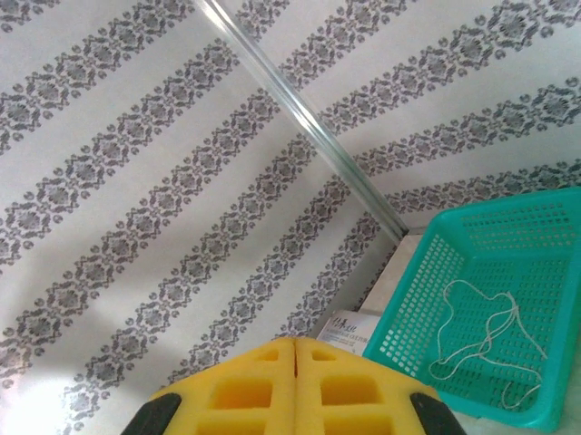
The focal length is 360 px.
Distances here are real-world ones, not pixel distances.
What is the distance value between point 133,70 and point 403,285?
63.7 cm

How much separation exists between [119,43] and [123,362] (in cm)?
59.5

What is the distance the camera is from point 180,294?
2.292 ft

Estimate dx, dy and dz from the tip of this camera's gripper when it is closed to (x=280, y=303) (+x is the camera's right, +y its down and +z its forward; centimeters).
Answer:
(-2.4, 14.8, 70.6)

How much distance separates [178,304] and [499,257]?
60.4 cm

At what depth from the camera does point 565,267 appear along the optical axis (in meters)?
0.532

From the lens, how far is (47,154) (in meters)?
0.604

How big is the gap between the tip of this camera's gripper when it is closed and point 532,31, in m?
0.554

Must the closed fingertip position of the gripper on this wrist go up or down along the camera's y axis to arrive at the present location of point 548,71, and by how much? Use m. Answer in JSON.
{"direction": "up", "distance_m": 0.239}

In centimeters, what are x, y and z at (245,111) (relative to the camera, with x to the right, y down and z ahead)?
(-9.9, -24.2, 78.3)

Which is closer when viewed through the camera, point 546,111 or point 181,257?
point 546,111

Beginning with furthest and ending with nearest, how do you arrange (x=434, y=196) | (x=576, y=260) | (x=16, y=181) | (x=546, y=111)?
1. (x=434, y=196)
2. (x=16, y=181)
3. (x=546, y=111)
4. (x=576, y=260)

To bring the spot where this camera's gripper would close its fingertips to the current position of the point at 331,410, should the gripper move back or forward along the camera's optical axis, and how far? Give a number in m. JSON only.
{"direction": "back", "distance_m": 0.034}

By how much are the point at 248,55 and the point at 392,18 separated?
0.338 meters

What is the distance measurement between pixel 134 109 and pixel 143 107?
17mm

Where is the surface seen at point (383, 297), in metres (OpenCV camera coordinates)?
(0.205, 0.169, 0.789)

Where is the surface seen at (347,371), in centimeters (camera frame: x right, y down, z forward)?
(1.1, 3.0, 7.2)

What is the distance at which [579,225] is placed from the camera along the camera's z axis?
1.691ft

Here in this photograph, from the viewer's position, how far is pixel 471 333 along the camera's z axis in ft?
1.849

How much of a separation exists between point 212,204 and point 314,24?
395 millimetres

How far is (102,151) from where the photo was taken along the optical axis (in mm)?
644

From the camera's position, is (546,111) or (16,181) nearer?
(546,111)

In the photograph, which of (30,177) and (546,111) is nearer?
(546,111)

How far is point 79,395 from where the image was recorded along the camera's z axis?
608 mm

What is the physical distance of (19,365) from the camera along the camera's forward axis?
571mm

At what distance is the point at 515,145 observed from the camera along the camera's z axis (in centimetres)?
58.8

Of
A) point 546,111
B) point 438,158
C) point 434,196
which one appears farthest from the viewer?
point 434,196
